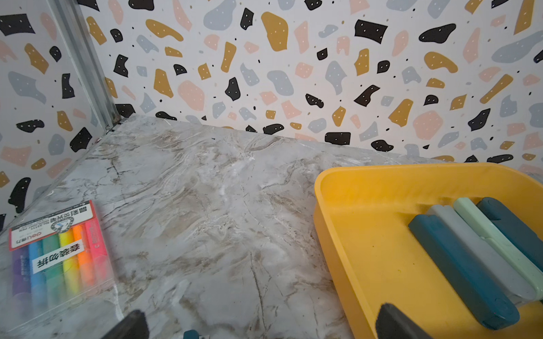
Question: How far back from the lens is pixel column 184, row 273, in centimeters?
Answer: 26.1 cm

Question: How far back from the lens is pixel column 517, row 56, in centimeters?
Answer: 41.8 cm

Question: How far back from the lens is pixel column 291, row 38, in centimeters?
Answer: 41.7 cm

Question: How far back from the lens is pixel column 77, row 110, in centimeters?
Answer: 44.1 cm

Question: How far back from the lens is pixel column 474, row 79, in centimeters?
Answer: 43.9 cm

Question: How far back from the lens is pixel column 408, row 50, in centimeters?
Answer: 42.0 cm

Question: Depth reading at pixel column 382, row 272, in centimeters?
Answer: 29.0 cm

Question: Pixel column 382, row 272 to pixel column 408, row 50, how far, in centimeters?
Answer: 34.5 cm

